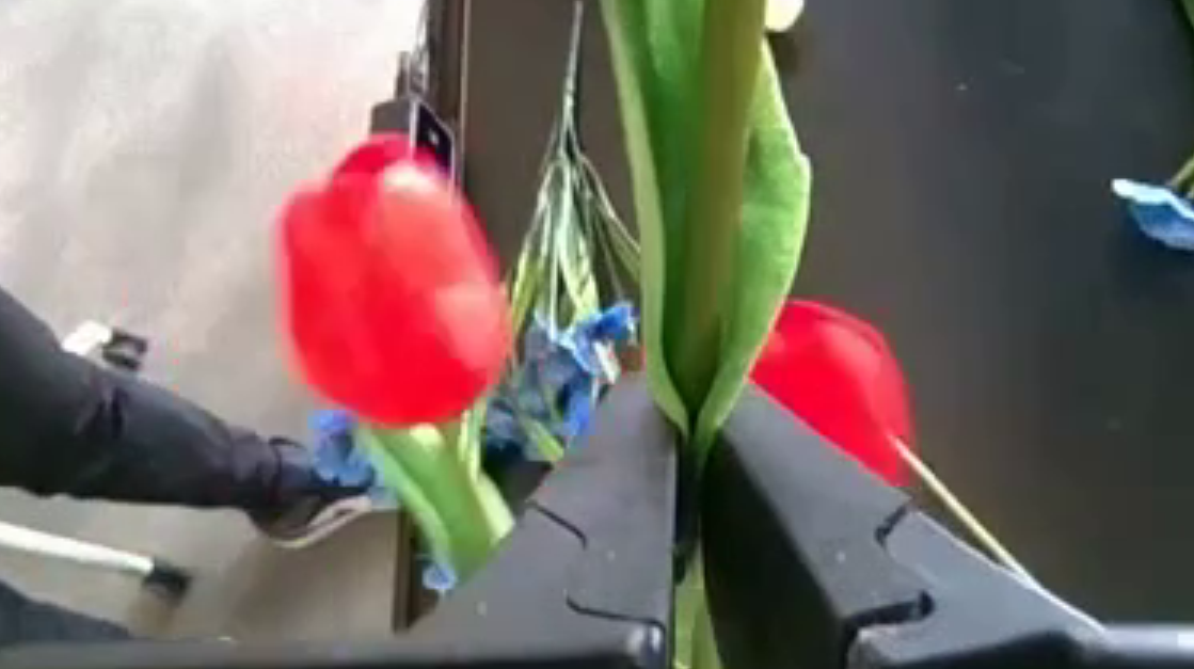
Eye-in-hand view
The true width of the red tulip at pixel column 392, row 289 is 0.036 meters.
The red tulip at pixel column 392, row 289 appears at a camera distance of 0.163 meters.
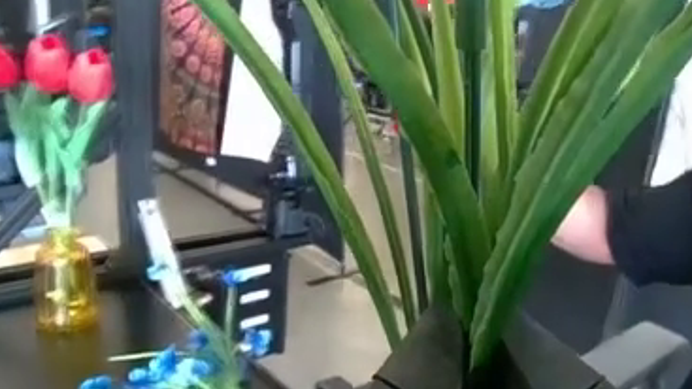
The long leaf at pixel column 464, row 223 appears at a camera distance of 0.098 meters.
